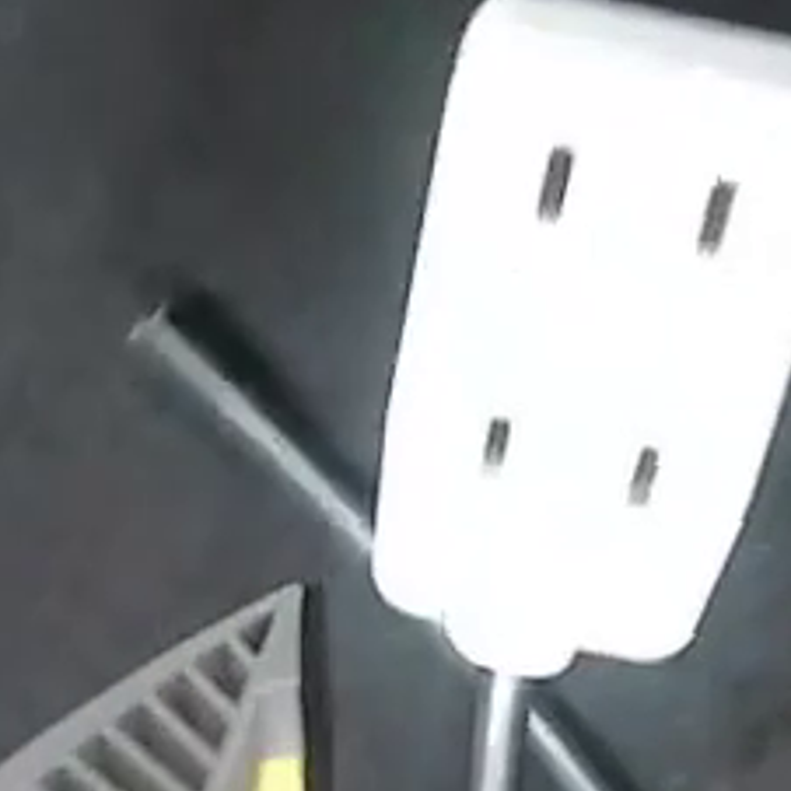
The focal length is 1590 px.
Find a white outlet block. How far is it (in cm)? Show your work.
Location: (600, 320)
Edge pixels: (533, 677), (677, 17)
Size in the image = √((677 − 533)² + (677 − 17)²) = 676 px
Actual size ≈ 5.6 cm
Distance = focal length × actual size / size in the image = 1590 × 5.6 / 676 = 13.2 cm
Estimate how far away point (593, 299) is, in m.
0.119
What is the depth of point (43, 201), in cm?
14.6
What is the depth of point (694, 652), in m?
0.152
